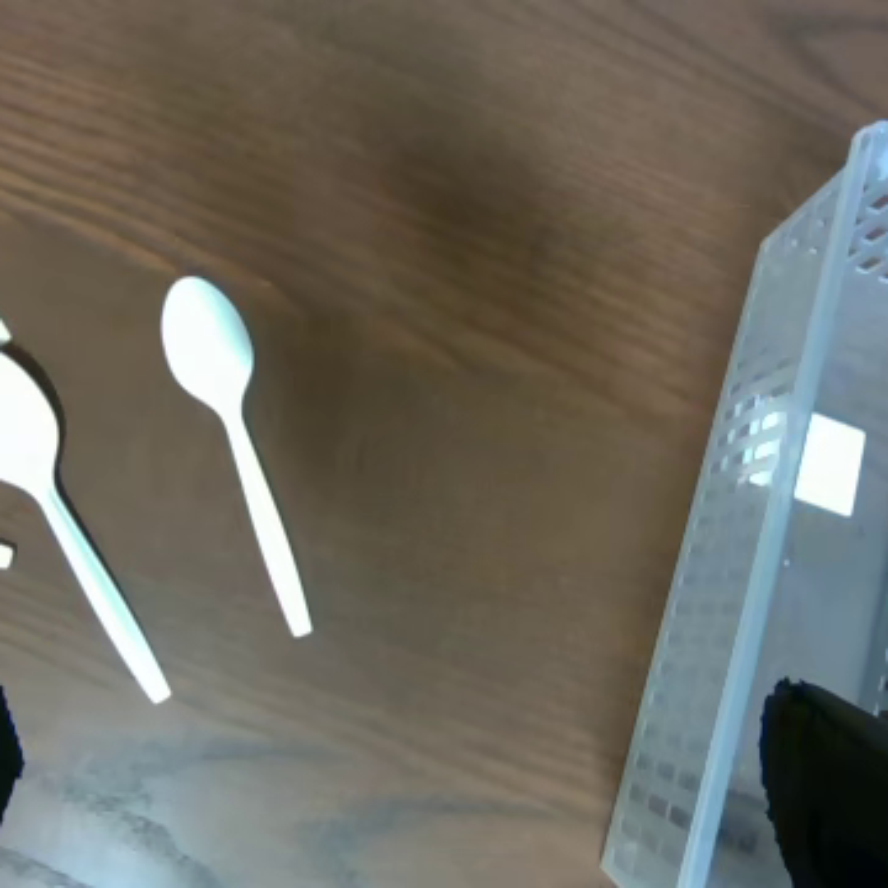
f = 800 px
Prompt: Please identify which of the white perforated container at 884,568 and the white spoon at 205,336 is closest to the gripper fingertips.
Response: The white spoon

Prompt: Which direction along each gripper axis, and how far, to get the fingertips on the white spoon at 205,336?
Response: Left: 3.0 inches, down: 1.7 inches, forward: 10.8 inches

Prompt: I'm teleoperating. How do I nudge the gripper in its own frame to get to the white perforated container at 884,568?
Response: Right: 9.7 inches, down: 6.0 inches, forward: 9.9 inches

